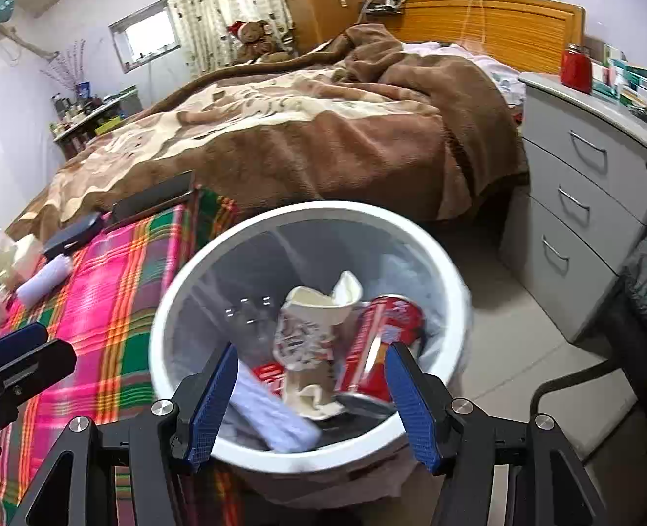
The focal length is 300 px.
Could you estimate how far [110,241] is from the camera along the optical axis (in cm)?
34.3

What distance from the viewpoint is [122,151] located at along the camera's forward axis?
91.9cm

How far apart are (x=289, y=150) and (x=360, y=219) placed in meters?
0.37

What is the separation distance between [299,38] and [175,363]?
2462mm

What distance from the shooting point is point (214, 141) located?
59.3 centimetres

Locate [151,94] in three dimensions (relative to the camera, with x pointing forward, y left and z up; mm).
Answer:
(1987, 1451, 1472)

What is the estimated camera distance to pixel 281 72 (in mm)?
1250

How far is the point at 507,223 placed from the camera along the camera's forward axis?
2.402 ft

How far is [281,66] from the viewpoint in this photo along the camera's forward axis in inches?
48.64

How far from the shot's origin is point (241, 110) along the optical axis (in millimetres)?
809

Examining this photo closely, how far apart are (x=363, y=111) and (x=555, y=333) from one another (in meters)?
0.76

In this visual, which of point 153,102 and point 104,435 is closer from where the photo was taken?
point 104,435

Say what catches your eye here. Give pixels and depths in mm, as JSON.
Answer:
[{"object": "bin", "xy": [179, 301], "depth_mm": 240}, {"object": "can", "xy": [374, 340], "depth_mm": 201}, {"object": "carton", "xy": [311, 345], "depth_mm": 229}]

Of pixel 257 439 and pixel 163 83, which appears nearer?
pixel 257 439

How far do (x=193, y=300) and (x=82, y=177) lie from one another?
0.98 m

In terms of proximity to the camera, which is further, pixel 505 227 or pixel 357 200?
pixel 505 227

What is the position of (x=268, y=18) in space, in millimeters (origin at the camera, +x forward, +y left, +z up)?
(1805, 405, 1977)

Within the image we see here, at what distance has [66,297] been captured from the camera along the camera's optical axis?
0.913ft
